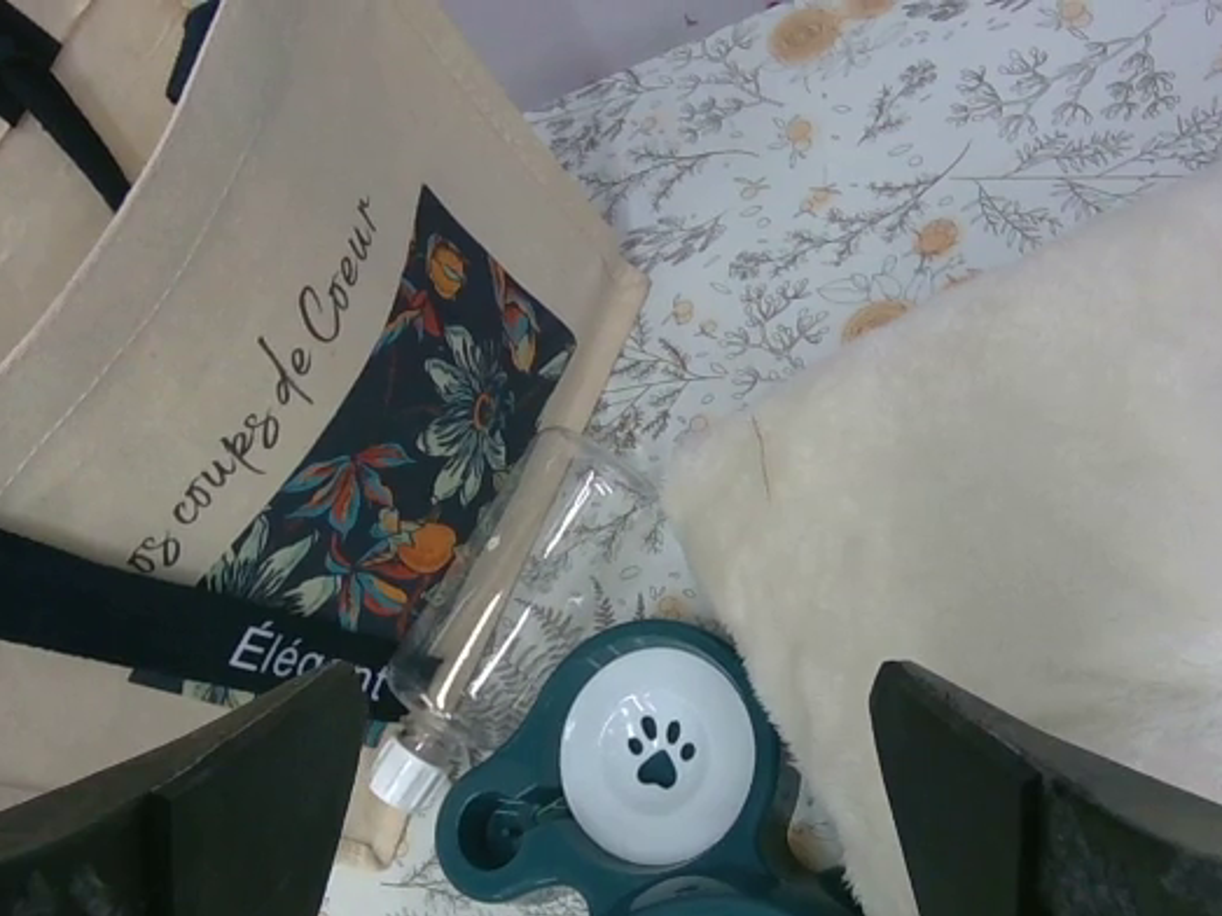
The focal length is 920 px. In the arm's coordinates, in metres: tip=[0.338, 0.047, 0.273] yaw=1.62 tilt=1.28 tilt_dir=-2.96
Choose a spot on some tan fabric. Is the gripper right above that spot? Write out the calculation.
Tan fabric: pixel (323, 106)
Going straight down, the gripper lands at: (841, 815)
Gap right in the image ≈ -0.115 m
Gap up in the image ≈ 0.213 m
Image right, in the arm's axes = (cos(yaw), sin(yaw)) = (cos(1.62), sin(1.62)) = (-0.049, 0.999)
Image up, in the arm's axes = (-sin(yaw), cos(yaw)) = (-0.999, -0.049)
Move = gap right × image right + gap up × image up = -0.115 × (-0.049, 0.999) + 0.213 × (-0.999, -0.049) = (-0.207, -0.125) m
Target = tip + move = (0.338, 0.047) + (-0.207, -0.125) = (0.131, -0.078) m
Distance to move = √((-0.207)² + (-0.125)²) = 0.242 m
Lined up (within 0.02 m)? 0.242 ≥ 0.02, so no
